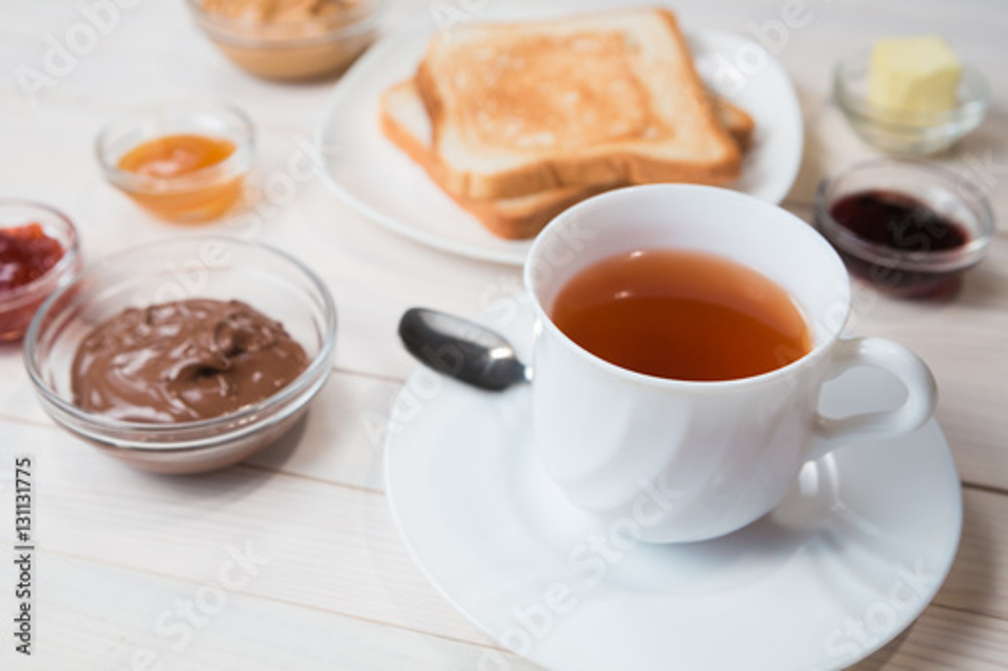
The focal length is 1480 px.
width of the pat of butter in scene: 0.035 metres
the glass bowl at (182, 283) physical width: 0.103 metres
estimated width of the white ceramic cup at (698, 424): 0.095 metres
the white plate at (454, 226) estimated length: 0.184 metres
farther from camera (the glass bowl at (182, 283) vs the white ceramic cup at (698, 424)): The glass bowl
the metal spoon depth (from camera): 0.459 metres
